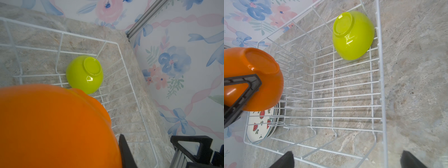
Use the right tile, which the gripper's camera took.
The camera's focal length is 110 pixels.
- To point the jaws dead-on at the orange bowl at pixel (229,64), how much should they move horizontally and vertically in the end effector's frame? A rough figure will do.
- left: 168 millimetres, then up: 48 millimetres
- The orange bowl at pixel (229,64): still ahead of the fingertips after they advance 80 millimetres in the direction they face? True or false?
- true
